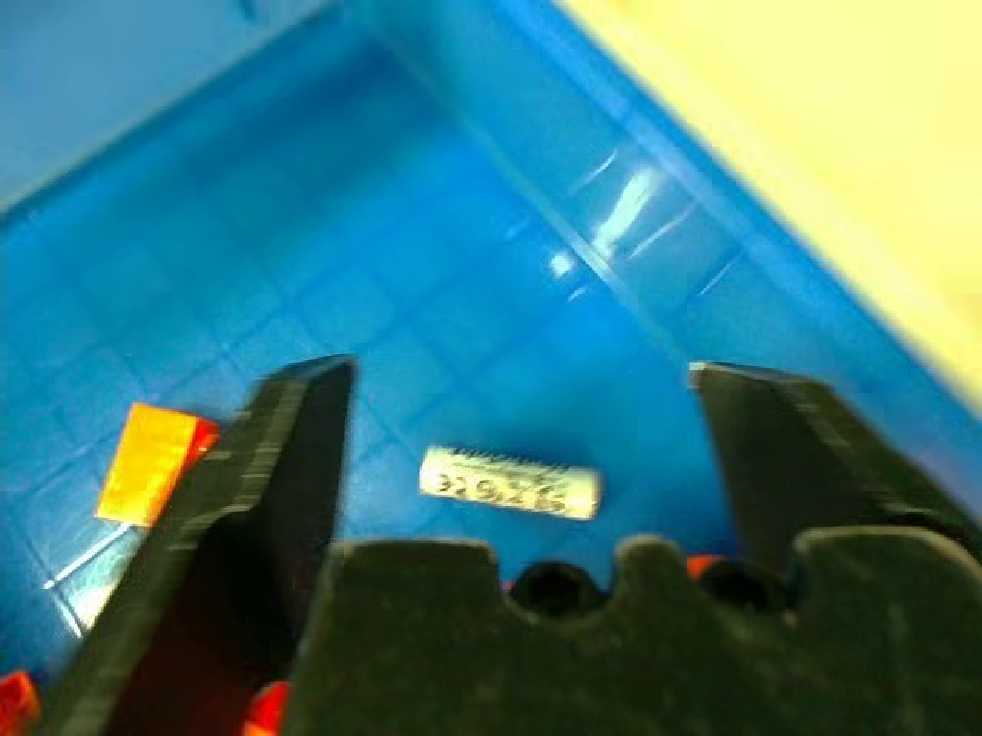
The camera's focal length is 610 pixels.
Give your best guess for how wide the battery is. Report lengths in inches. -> About 0.5in across.
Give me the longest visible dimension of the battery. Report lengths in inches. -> Roughly 1.9in.
